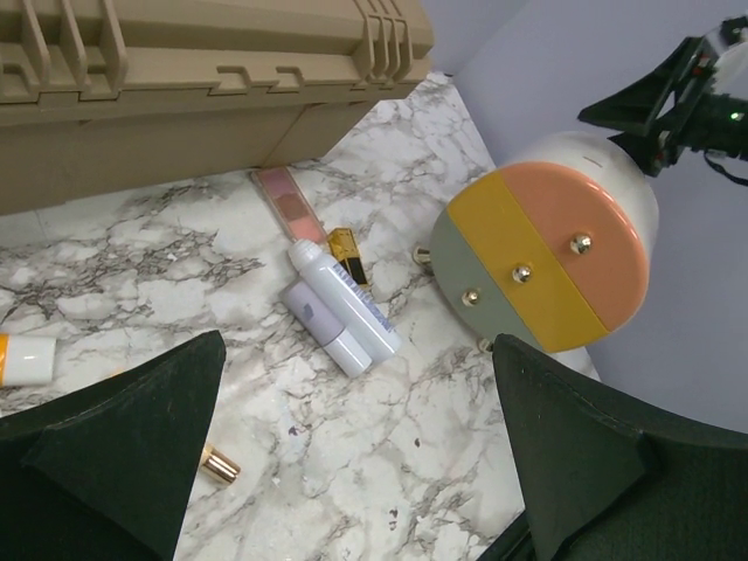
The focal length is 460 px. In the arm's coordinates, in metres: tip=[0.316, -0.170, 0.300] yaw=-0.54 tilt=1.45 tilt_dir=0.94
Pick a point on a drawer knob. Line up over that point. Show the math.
Drawer knob: at (523, 274)
Spot straight below the gripper: (147, 467)
Gap right in the picture ≈ 0.314 m
Gap up in the picture ≈ 0.217 m
Picture right, in the arm's axes = (cos(yaw), sin(yaw)) = (cos(-0.54), sin(-0.54)) = (0.858, -0.514)
Picture up, in the arm's axes = (-sin(yaw), cos(yaw)) = (0.514, 0.858)
Move = gap right × picture right + gap up × picture up = 0.314 × (0.858, -0.514) + 0.217 × (0.514, 0.858) = (0.381, 0.025) m
Goal = tip + move = (0.316, -0.170) + (0.381, 0.025) = (0.697, -0.145) m
Length of the move = √(0.381² + 0.025²) = 0.382 m
Lined up already (within 0.02 m)? 0.382 ≥ 0.02, so no
